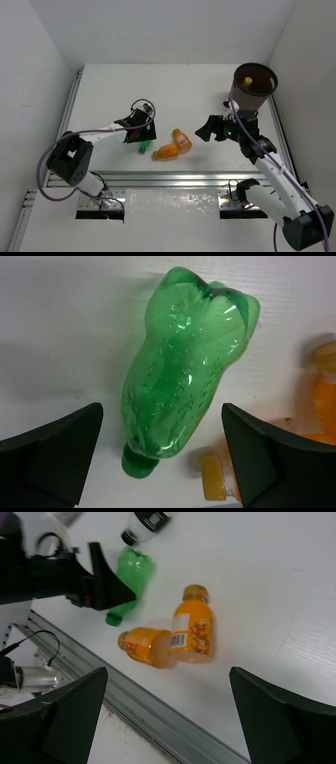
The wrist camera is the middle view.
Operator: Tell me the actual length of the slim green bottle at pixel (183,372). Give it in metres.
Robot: About 0.163 m.
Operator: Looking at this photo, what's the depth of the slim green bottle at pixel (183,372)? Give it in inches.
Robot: Roughly 4.2 in.
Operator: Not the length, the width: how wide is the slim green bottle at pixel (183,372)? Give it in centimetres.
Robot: Something like 5.3 cm.
